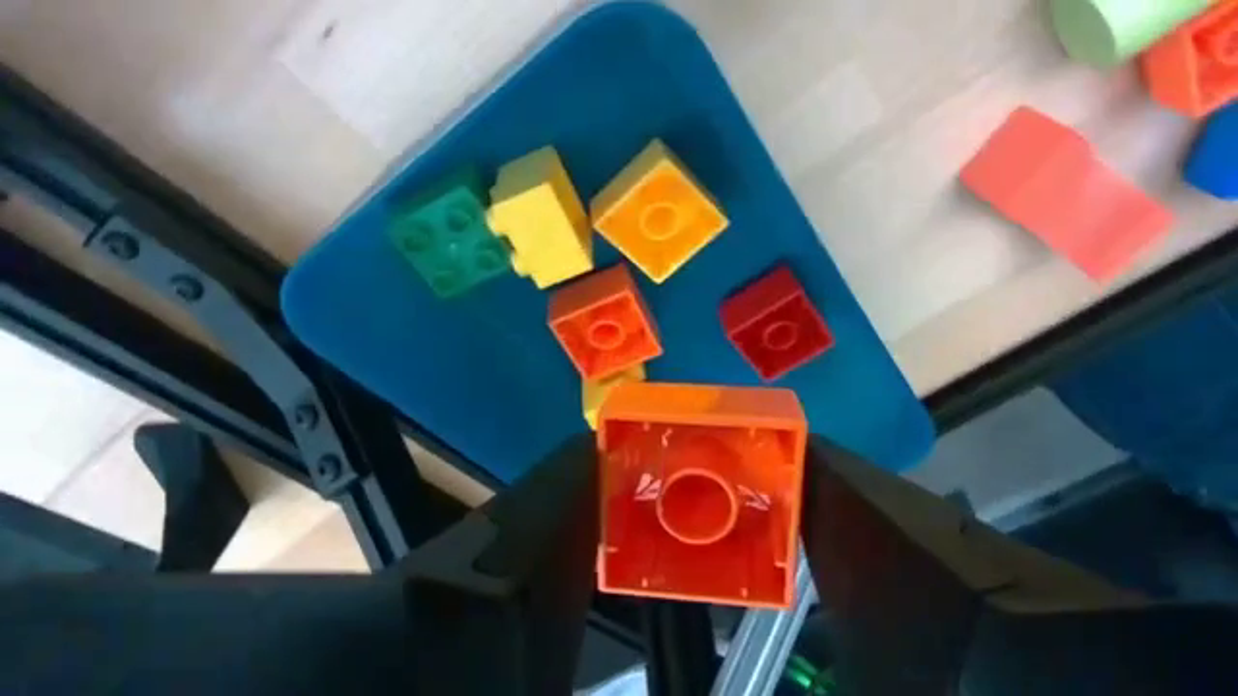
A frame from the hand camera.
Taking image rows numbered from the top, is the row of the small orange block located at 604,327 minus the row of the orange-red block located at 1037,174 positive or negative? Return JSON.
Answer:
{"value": "positive"}
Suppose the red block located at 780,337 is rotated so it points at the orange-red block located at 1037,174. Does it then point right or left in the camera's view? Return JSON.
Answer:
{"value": "right"}
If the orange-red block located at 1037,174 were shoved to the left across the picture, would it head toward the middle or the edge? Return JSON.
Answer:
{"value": "the middle"}
